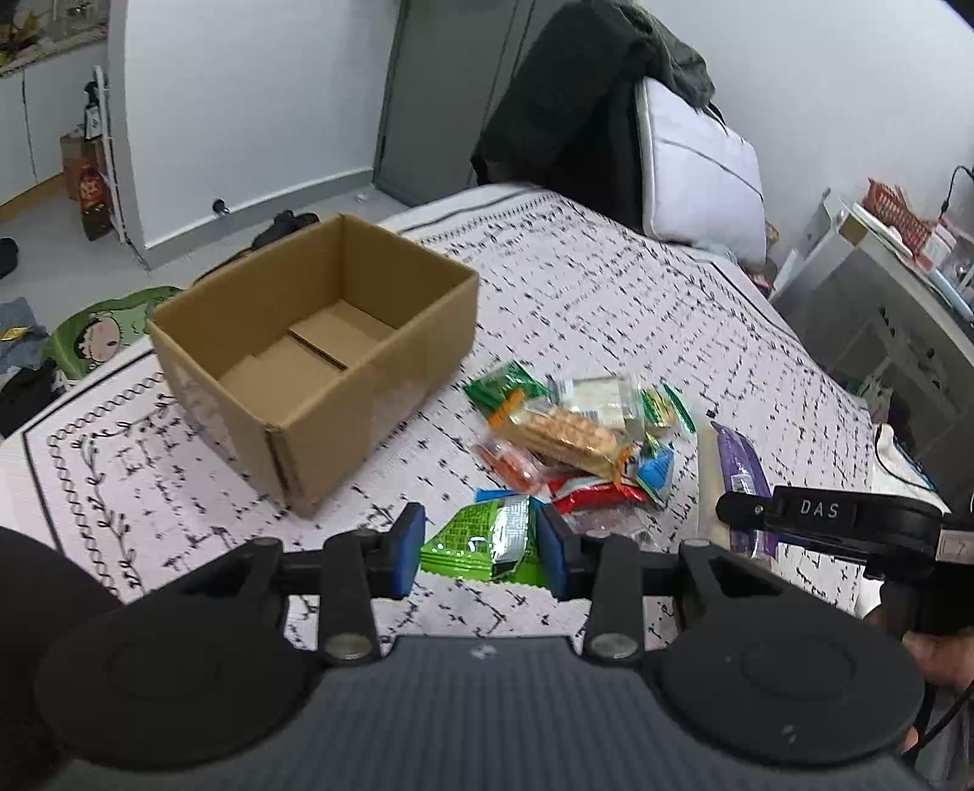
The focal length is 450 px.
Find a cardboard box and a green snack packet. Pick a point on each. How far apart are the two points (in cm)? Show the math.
Cardboard box: at (316, 341), depth ≈ 38.3 cm
Green snack packet: at (488, 391), depth ≈ 36.9 cm
Offset in the image plane ≈ 16.0 cm
Depth offset = 38.3 - 36.9 = 1.4 cm
Distance = √(offset in the image plane² + depth offset²) = √(16.0² + 1.4²) = 16.1 cm
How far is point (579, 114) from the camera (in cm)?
56.9
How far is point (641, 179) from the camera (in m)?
0.617
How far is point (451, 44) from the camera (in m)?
1.088
